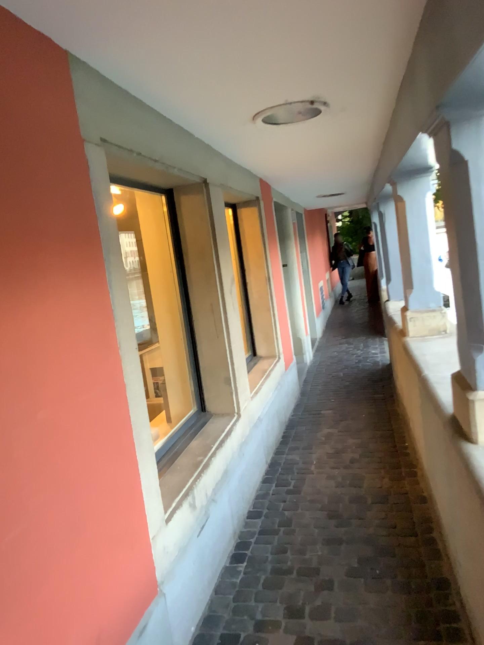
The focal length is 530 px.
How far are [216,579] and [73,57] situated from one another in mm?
2145

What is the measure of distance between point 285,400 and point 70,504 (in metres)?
3.35

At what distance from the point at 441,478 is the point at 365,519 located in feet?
2.58

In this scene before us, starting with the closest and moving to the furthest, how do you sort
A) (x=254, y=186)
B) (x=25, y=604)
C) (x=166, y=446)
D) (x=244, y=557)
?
1. (x=25, y=604)
2. (x=244, y=557)
3. (x=166, y=446)
4. (x=254, y=186)

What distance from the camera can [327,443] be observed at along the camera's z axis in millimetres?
3863

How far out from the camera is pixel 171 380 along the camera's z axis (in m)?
3.23

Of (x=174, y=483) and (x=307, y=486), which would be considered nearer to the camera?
(x=174, y=483)

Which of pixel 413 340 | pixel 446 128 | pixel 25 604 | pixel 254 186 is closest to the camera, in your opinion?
pixel 25 604

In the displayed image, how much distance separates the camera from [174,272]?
3.17 meters

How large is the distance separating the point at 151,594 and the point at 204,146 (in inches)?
91.9

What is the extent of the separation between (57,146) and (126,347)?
69 centimetres

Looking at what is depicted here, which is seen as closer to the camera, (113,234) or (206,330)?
(113,234)

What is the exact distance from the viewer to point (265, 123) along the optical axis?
2.75 m

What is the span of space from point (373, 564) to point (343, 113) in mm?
2197

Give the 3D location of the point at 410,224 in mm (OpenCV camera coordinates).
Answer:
(1159, -622, 3645)

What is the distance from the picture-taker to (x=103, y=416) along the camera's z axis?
5.38 feet

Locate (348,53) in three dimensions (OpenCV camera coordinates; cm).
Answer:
(39, -96, 196)

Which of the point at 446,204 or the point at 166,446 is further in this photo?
the point at 166,446

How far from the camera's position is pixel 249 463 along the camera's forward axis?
3252 mm

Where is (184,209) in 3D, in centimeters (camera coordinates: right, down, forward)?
(-33, -61, 308)

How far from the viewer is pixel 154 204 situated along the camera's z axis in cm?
318

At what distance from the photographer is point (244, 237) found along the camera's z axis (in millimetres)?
4523

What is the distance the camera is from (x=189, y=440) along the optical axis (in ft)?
9.14
